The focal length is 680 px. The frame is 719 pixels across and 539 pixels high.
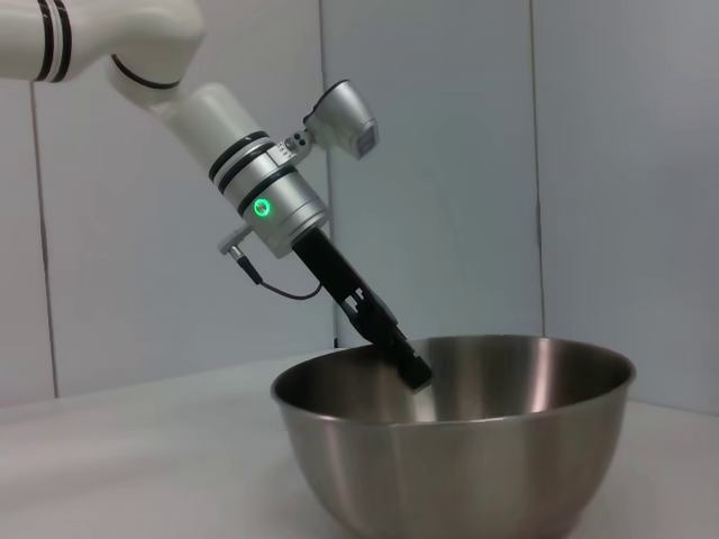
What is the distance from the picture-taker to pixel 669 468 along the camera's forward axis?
485 millimetres

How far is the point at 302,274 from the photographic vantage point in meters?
1.002

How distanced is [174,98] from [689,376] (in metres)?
0.500

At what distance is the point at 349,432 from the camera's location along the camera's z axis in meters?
0.341

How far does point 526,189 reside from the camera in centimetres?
74.3

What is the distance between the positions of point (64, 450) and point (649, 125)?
0.598 meters

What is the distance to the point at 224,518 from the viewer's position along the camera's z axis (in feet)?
1.460

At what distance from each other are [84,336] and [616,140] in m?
0.632

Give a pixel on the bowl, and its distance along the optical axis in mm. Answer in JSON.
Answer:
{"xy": [472, 450], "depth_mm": 325}

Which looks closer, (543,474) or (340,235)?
(543,474)

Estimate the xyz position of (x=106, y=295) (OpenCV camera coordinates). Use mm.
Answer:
(-318, 30, 836)

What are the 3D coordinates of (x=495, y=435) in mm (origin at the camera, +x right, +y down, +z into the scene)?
(61, 78, 324)

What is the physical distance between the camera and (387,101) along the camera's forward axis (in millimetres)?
906

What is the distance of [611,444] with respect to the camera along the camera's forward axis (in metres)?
0.363

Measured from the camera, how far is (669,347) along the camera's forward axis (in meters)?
0.633

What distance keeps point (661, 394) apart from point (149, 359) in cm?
59.6

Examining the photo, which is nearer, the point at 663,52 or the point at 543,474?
the point at 543,474

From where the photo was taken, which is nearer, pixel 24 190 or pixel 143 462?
pixel 143 462
